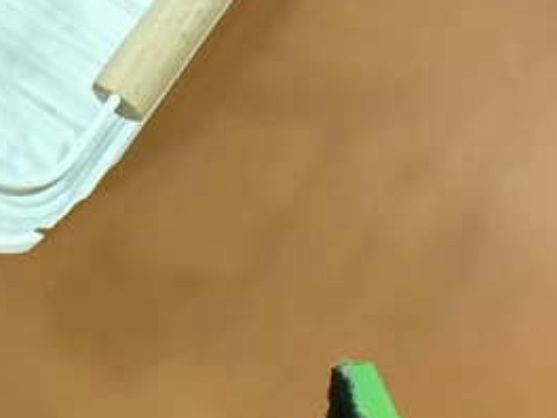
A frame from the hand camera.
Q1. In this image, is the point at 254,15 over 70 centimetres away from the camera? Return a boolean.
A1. false

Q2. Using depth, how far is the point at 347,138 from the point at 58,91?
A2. 13.0 centimetres

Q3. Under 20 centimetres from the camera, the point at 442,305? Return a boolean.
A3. false

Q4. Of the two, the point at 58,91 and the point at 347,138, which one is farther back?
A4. the point at 347,138

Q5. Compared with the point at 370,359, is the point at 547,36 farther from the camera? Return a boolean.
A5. true

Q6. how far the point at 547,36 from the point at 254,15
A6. 17.0 centimetres

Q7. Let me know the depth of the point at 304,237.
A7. 33.1 centimetres

